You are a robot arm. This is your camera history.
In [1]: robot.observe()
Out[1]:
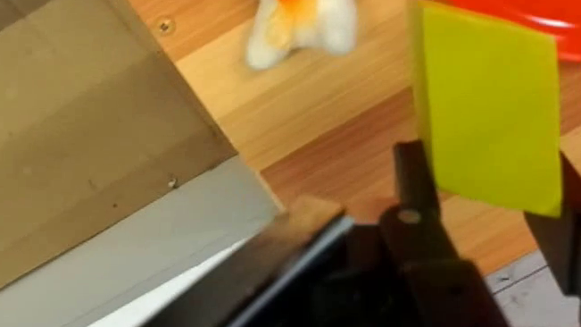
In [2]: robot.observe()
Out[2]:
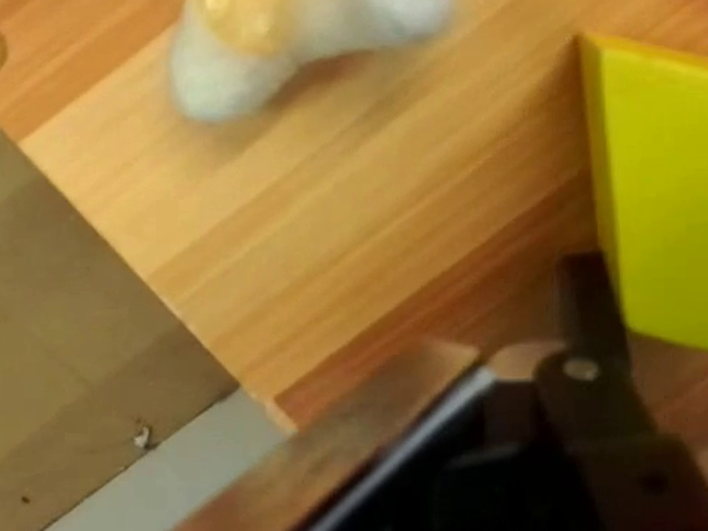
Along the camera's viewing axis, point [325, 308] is 17.9cm out.
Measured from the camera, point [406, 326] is 17.9cm away.
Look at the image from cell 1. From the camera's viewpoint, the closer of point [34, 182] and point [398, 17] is point [398, 17].
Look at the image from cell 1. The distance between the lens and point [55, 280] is 40.2cm.
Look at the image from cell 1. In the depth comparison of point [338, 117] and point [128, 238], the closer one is point [338, 117].
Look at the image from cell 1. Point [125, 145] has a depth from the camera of 38.8cm.
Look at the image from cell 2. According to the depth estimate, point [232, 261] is 17.6cm from the camera.
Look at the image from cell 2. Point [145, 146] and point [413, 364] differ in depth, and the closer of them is point [413, 364].
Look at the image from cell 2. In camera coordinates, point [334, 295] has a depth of 17.8cm.
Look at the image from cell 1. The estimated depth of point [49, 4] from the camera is 34.5cm.
